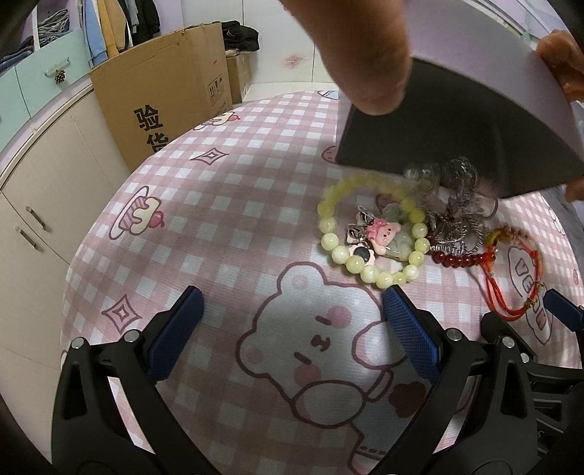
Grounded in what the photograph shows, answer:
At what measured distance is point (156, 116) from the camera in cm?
60.0

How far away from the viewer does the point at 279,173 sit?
0.551 ft

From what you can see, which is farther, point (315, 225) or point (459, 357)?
point (315, 225)

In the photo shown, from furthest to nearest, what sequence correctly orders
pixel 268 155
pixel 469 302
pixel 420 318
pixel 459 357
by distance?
1. pixel 268 155
2. pixel 469 302
3. pixel 420 318
4. pixel 459 357

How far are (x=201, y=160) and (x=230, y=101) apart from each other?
33.91 inches

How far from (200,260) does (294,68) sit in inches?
52.81

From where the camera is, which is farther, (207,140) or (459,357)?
(207,140)

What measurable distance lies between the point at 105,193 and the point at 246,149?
85.3 cm

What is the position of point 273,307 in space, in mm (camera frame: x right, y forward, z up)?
(-10, 109, -42)

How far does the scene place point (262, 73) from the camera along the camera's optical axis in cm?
110.8

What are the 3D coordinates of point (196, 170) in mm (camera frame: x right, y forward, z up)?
(-80, 171, 45)

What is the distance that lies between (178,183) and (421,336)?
0.185 m

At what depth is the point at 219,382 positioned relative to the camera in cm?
8.4

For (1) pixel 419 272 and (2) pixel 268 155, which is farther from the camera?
(2) pixel 268 155

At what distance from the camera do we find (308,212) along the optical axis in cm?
14.5

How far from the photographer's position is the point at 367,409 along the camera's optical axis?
0.247 ft

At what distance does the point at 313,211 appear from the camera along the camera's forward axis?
14.6cm

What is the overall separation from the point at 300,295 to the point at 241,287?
0.031 metres

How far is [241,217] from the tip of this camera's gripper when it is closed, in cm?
5.3

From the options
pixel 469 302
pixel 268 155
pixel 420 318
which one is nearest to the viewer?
pixel 420 318

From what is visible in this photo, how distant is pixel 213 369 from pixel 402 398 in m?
0.094

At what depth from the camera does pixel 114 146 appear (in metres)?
0.671

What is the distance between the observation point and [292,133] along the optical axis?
20.2 centimetres

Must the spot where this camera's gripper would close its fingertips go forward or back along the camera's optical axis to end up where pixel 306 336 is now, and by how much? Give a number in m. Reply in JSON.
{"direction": "back", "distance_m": 0.031}

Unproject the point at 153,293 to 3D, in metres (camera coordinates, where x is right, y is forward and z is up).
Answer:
(-0.082, 0.109, -0.040)

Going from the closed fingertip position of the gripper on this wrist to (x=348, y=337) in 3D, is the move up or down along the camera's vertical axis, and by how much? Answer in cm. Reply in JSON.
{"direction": "down", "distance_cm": 2.0}

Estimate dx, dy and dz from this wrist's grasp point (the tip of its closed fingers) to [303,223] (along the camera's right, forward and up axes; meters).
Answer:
(0.007, 0.010, 0.036)
